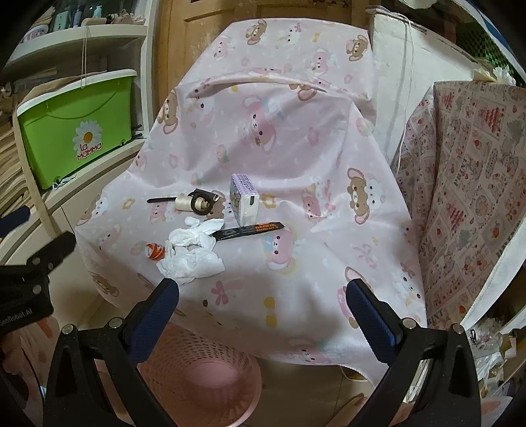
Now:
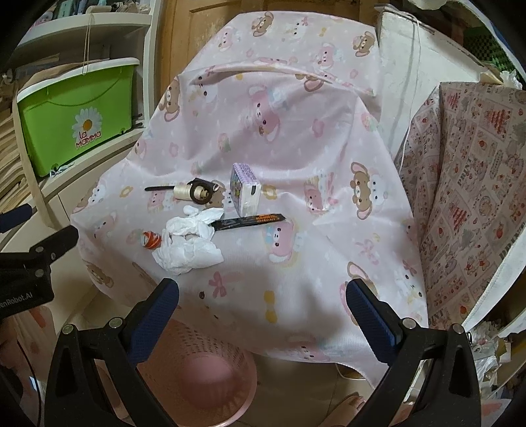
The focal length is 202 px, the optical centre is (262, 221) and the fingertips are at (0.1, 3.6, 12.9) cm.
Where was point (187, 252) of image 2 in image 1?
[190, 262]
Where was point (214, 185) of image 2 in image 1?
[215, 196]
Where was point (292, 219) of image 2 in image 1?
[290, 227]
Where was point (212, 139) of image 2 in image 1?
[211, 150]
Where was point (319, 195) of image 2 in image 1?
[316, 202]
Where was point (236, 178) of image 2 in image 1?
[235, 189]
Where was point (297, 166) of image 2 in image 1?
[294, 175]
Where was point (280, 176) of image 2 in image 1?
[278, 185]
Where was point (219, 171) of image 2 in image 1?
[218, 181]
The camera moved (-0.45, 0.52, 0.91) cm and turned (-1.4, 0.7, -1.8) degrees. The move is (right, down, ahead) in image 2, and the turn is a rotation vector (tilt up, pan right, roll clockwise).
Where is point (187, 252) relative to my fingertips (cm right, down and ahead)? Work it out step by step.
Match in image 1: (190, 262)
Lens distortion: small
With the camera's turn undone = (190, 262) rotated by (1.4, -0.7, 1.8) degrees = (186, 255)
Disparity in y = 255 − 252 = 3 px, too small to triangulate
Depth ≈ 20.8 cm
Right of the camera ≈ -8.2 cm
Down from the camera ≈ 3.4 cm
Offset = (right, down, depth) − fingertips = (-8.2, 3.4, 20.8) − (0.1, 3.6, 12.9) = (-8.3, -0.2, 7.9) cm
Would closing now pinch that exact spot? no
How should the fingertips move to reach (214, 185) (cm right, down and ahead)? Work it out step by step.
Match in image 1: (215, 196)
Lens distortion: small
With the camera's turn undone = (215, 196) rotated by (1.4, -0.7, 1.8) degrees = (213, 189)
Disparity in y = 189 − 185 = 4 px, too small to triangulate
Depth ≈ 32.8 cm
Right of the camera ≈ -8.0 cm
Down from the camera ≈ -6.0 cm
Offset = (right, down, depth) − fingertips = (-8.0, -6.0, 32.8) − (0.1, 3.6, 12.9) = (-8.1, -9.6, 19.9) cm
Would closing now pinch that exact spot? no
